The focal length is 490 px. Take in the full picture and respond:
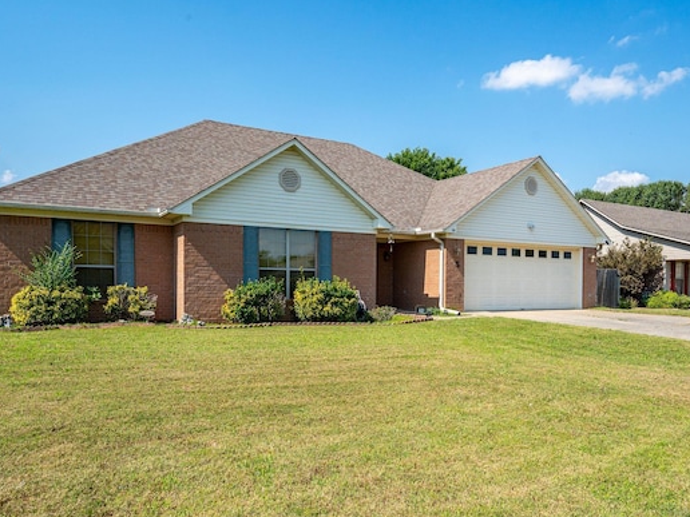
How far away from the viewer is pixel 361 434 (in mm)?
5080

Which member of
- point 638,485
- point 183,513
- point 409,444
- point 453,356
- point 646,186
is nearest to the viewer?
point 183,513

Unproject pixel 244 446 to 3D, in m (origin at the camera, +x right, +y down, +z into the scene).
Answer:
(-0.97, 1.80, 4.69)

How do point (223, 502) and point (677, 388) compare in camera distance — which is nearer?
point (223, 502)

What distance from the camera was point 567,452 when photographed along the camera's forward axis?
4.74 metres

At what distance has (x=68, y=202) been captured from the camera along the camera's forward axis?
42.9ft

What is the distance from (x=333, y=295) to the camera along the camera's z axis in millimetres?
14424

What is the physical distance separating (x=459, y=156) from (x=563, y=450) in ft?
112

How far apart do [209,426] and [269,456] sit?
1.04 meters

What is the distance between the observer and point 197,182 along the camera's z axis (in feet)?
51.4

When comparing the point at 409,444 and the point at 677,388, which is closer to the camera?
the point at 409,444

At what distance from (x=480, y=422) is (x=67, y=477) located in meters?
4.07

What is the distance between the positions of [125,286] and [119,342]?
4170 millimetres

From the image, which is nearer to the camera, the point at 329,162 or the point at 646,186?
the point at 329,162

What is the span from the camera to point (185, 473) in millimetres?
4066

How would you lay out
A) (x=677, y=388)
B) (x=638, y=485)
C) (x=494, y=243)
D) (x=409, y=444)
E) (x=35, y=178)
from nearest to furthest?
(x=638, y=485) → (x=409, y=444) → (x=677, y=388) → (x=35, y=178) → (x=494, y=243)

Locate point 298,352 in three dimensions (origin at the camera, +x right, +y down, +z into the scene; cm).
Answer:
(-89, 180, 943)

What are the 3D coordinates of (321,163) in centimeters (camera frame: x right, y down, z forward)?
(-73, -295, 1513)

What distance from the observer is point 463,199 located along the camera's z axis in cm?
1949

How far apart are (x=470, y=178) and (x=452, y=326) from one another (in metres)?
10.1

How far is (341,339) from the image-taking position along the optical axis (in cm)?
1102

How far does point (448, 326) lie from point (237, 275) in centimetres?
623

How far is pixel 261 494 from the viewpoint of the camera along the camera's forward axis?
374cm
